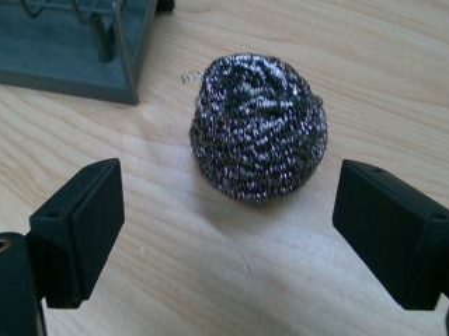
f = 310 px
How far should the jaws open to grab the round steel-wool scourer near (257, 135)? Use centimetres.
5.6 centimetres
